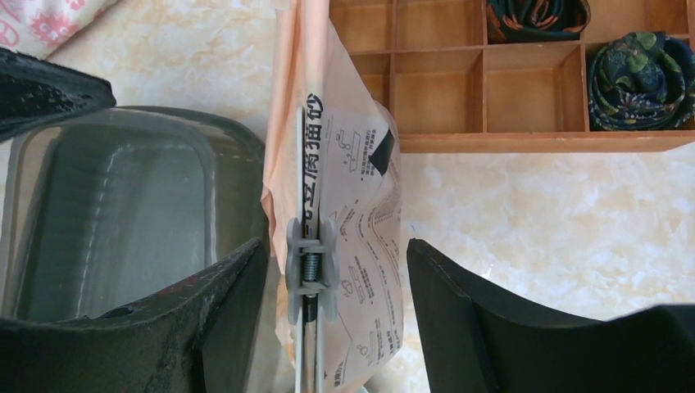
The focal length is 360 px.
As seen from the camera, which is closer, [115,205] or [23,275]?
[23,275]

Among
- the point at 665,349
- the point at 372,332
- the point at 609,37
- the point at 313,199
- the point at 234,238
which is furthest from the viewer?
the point at 609,37

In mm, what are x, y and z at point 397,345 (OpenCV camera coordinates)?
(37, 108, 259)

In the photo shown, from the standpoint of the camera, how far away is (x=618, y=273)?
12.92 inches

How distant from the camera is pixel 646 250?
32.7 centimetres

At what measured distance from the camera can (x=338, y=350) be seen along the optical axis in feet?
0.677

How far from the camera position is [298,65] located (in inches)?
7.21

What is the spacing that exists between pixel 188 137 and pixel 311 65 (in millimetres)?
172

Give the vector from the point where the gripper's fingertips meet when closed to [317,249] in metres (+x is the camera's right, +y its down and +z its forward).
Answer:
(-0.009, 0.002, 0.008)

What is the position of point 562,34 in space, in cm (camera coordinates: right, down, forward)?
(18.1, -13.8, 29.4)

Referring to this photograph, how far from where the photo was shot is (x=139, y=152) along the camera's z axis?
422mm

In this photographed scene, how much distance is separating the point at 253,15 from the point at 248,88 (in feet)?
0.301

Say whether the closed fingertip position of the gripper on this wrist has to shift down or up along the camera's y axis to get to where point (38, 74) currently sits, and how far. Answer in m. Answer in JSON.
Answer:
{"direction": "up", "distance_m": 0.062}

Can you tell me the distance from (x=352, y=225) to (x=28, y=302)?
0.368 m

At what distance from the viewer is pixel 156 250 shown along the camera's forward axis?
40.5 cm

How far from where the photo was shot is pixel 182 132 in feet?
0.937

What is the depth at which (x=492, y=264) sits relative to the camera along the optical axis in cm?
34.7

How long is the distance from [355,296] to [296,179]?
0.097m

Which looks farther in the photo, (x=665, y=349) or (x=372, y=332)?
(x=372, y=332)

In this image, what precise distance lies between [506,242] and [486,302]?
295 mm

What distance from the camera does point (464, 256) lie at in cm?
35.2

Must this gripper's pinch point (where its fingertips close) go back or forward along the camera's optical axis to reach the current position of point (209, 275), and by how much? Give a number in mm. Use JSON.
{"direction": "back", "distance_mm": 48}

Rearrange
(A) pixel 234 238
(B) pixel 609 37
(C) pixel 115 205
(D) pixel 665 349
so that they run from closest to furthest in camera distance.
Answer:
(D) pixel 665 349 → (A) pixel 234 238 → (B) pixel 609 37 → (C) pixel 115 205

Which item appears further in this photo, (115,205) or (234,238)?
(115,205)

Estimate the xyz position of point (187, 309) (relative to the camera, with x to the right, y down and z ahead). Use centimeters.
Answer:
(-3.5, 2.4, 7.6)

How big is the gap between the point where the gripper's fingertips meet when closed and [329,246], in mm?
11

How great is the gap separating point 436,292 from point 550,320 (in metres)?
0.041
